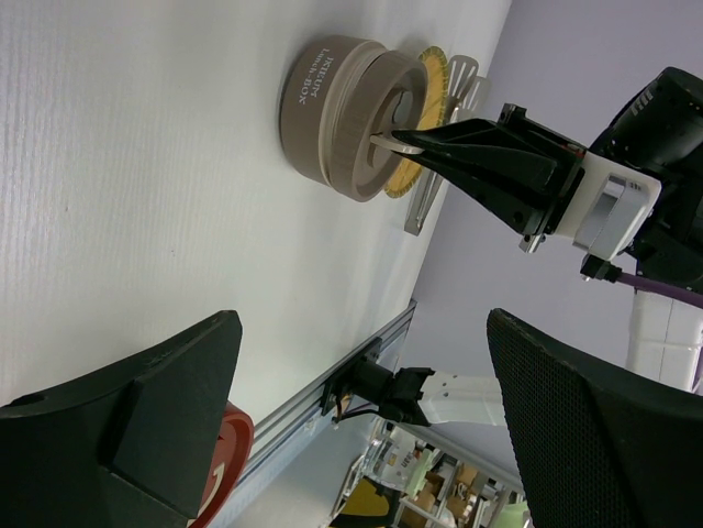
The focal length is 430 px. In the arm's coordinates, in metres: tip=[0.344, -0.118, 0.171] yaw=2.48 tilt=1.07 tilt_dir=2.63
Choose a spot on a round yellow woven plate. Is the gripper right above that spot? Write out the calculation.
Round yellow woven plate: pixel (433, 57)
Where the gripper would land: (80, 200)
Gap right in the picture: about 0.407 m
Gap up in the picture: about -0.041 m, after correcting for the viewing angle (in raw pixels, the point is above the landing spot)
Picture right, in the arm's axes = (cos(yaw), sin(yaw)) = (cos(2.48), sin(2.48)) = (-0.789, 0.614)
Picture up, in the arm's axes = (-sin(yaw), cos(yaw)) = (-0.614, -0.789)
Move = gap right * picture right + gap up * picture up = 0.407 * (-0.789, 0.614) + (-0.041) * (-0.614, -0.789) = (-0.296, 0.282) m
New position = tip + move = (0.344, -0.118) + (-0.296, 0.282) = (0.048, 0.164) m
Distance to move = sqrt((-0.296)^2 + 0.282^2) = 0.409 m
Lined up (within 0.02 m)? 0.409 >= 0.02, so no
